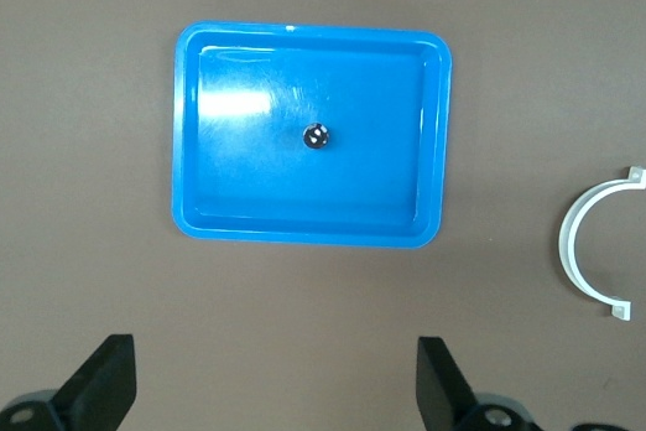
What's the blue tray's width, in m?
Approx. 0.331 m.
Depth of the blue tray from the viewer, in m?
Approx. 0.568 m.
